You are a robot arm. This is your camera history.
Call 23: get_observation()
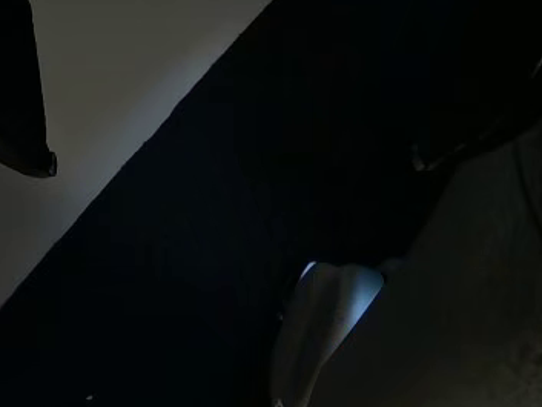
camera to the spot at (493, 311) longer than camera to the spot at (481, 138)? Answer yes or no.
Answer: yes
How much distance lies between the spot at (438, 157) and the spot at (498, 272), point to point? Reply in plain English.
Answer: Roughly 4.4 cm in a straight line.
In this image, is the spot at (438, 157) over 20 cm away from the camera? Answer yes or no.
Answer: no
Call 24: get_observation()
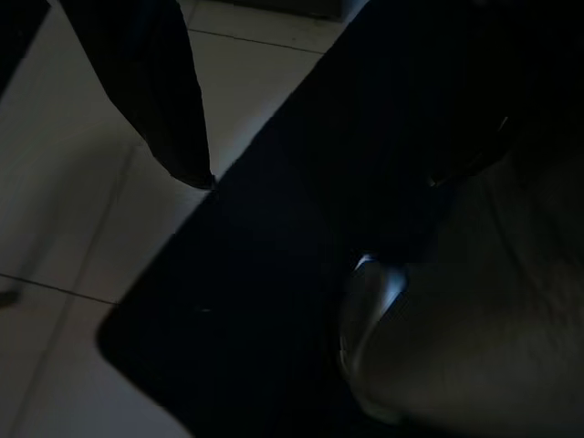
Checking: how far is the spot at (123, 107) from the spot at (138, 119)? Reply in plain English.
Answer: It comes to 0.4 cm.
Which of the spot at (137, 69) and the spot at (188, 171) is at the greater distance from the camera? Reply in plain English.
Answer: The spot at (188, 171) is more distant.
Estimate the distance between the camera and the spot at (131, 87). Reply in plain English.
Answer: The spot at (131, 87) sits about 7.3 cm away.
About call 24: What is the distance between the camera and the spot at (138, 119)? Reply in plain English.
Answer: The spot at (138, 119) sits about 8.2 cm away.
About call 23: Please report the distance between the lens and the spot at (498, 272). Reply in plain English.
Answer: Somewhere near 14.0 cm.
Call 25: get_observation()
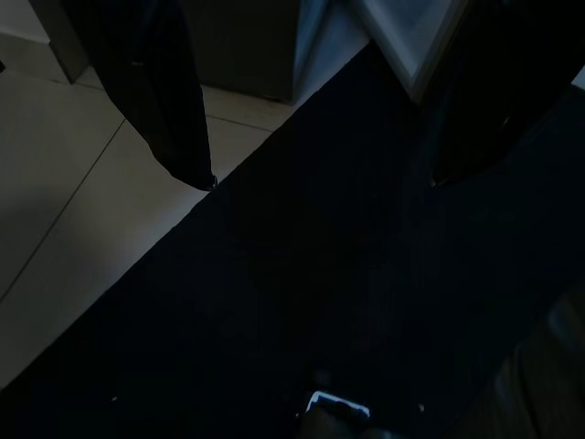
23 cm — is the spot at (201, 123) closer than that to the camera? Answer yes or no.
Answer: yes
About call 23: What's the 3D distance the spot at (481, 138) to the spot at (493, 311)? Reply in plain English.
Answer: Estimated: 5.1 cm.
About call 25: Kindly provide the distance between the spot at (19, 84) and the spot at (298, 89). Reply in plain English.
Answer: That's roughly 66.2 cm.
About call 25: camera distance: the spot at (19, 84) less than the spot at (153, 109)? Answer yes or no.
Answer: no
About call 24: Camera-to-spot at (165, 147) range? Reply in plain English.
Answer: Estimated at 9.0 cm.
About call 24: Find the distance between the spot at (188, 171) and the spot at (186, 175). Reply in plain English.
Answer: My estimate is 0.3 cm.
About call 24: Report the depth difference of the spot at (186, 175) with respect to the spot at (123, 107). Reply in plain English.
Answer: 2.6 cm.
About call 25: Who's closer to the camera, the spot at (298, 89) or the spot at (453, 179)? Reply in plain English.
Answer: Looks like the spot at (453, 179).
